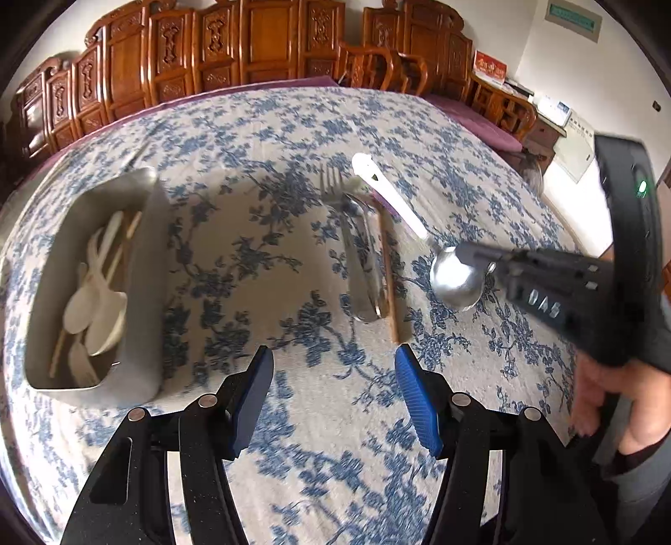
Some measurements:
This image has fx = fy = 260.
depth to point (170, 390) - 13.9 cm
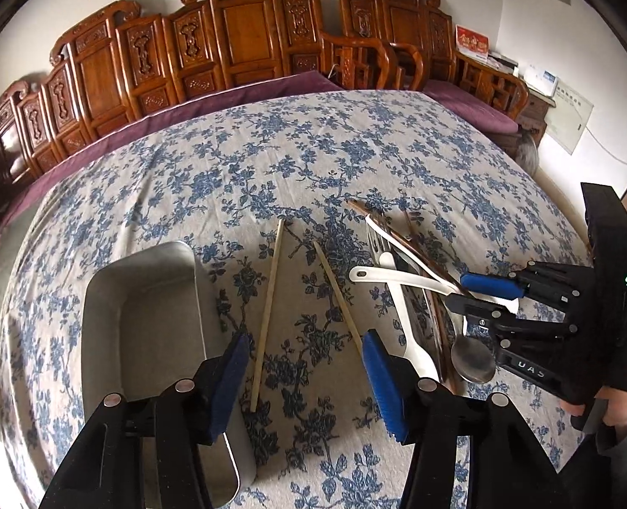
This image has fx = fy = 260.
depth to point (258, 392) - 18.0 cm
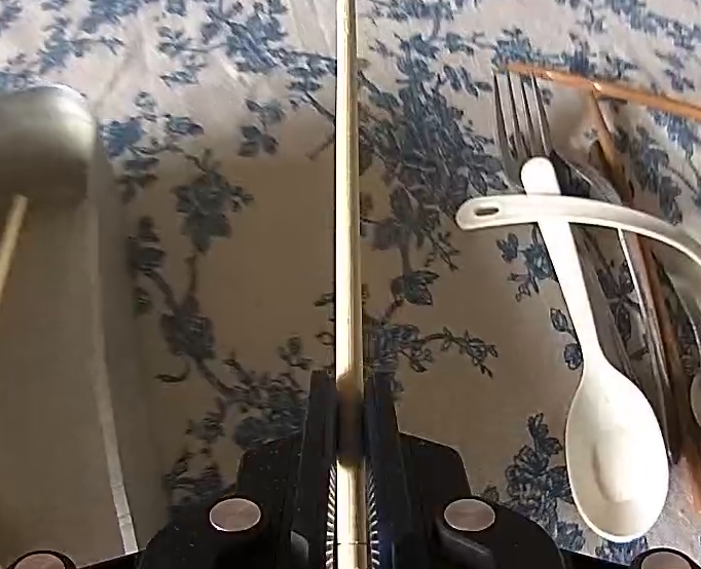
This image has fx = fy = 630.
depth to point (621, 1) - 34.4 cm
